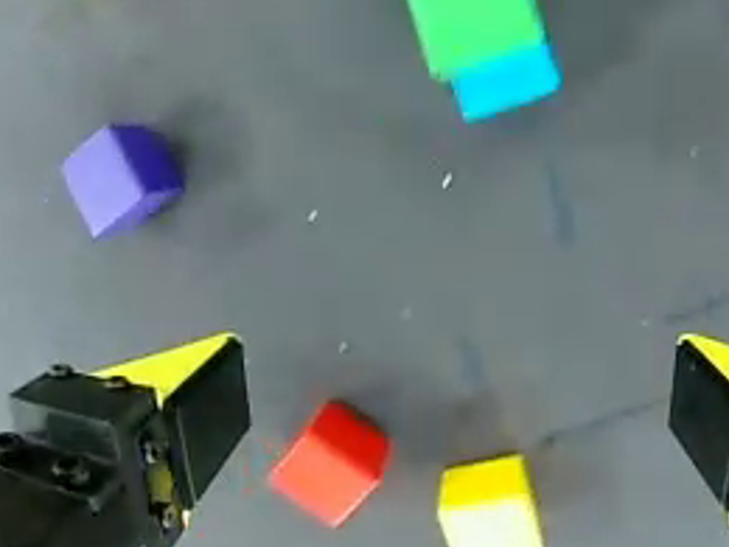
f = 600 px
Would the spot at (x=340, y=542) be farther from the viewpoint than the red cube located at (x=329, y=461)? yes
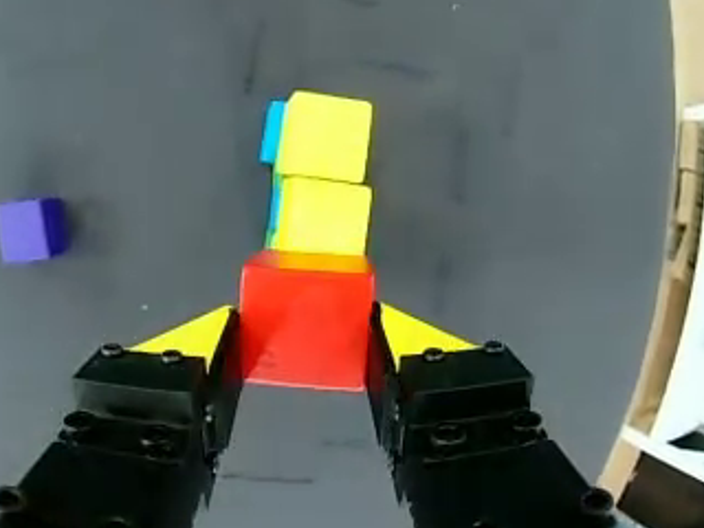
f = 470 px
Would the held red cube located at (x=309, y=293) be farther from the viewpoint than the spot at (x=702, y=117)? no
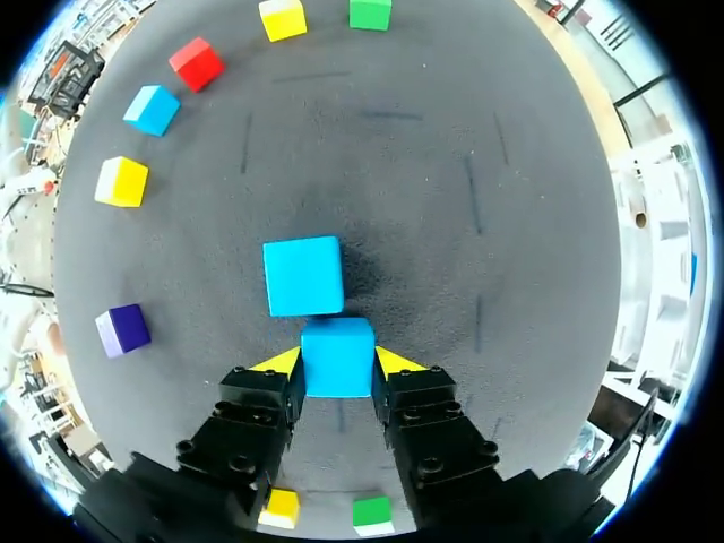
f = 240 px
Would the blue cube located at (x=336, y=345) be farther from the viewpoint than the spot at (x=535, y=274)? no
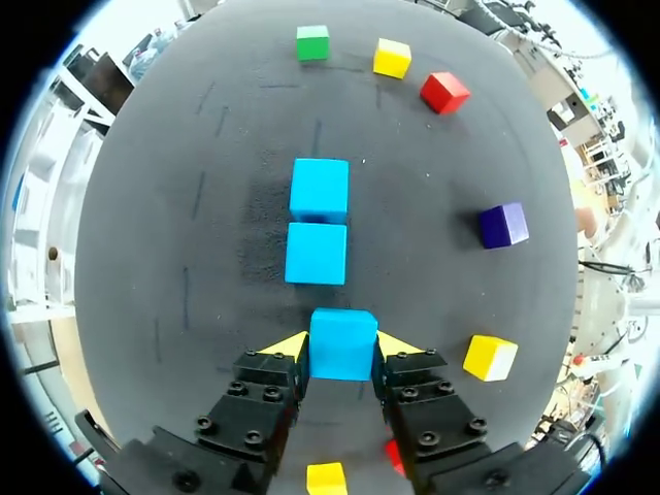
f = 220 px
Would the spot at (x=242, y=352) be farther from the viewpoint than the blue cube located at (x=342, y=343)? yes
